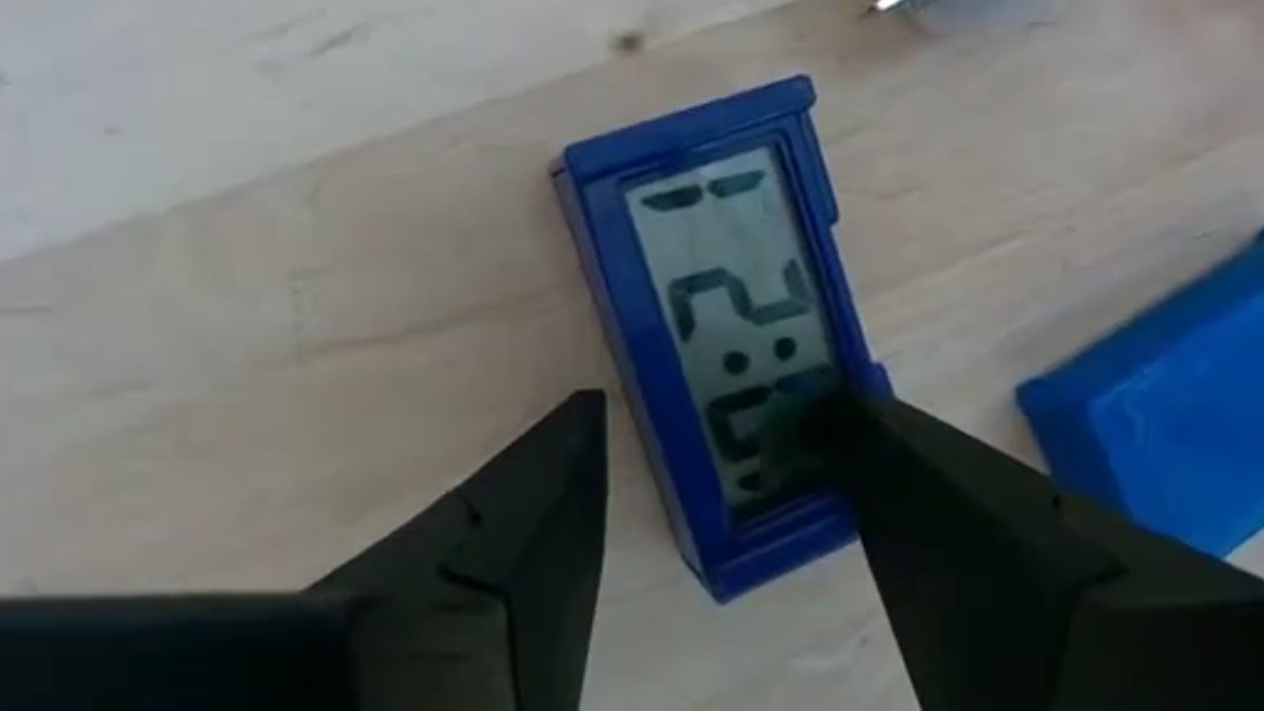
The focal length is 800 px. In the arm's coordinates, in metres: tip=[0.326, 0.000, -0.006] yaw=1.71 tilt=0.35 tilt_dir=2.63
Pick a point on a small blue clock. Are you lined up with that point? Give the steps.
Small blue clock: at (726, 357)
Where the gripper would land: (722, 415)
Error right in the image ≈ -0.003 m
Error up in the image ≈ 0.010 m
Image right, in the arm's axes = (cos(yaw), sin(yaw)) = (cos(1.71), sin(1.71)) = (-0.139, 0.990)
Image up, in the arm's axes = (-sin(yaw), cos(yaw)) = (-0.990, -0.139)
Move = error right * image right + error up * image up = -0.003 * (-0.139, 0.990) + 0.010 * (-0.990, -0.139) = (-0.009, -0.004) m
Target = tip + move = (0.326, 0.000) + (-0.009, -0.004) = (0.317, -0.004) m
Distance to move = sqrt((-0.009)^2 + (-0.004)^2) = 0.010 m
Lined up (within 0.02 m)? 0.010 < 0.02, so yes
